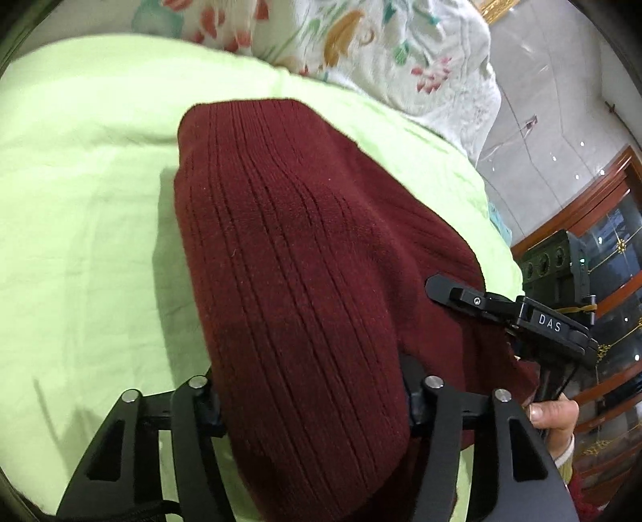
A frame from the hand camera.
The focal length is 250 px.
Prompt: How far back from the lens is pixel (336, 337)?
Response: Approx. 71 mm

Prompt: Looking at this photo, what's the depth of pixel (359, 130)?
Response: Approx. 284 mm

Prompt: What is the distance between pixel (330, 86) and pixel (306, 74), measured point to point?
Response: Approx. 47 mm

Prompt: What's the distance between pixel (336, 337) and pixel (359, 130)?
Response: Approx. 300 mm

